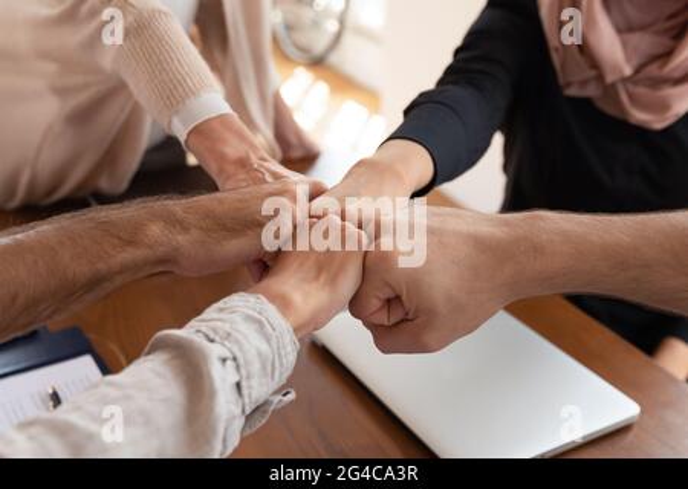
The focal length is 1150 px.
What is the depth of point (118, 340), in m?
1.099
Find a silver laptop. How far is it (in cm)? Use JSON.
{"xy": [488, 390], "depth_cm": 105.0}
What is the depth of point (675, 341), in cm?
133.2
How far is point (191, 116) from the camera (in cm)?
119.6
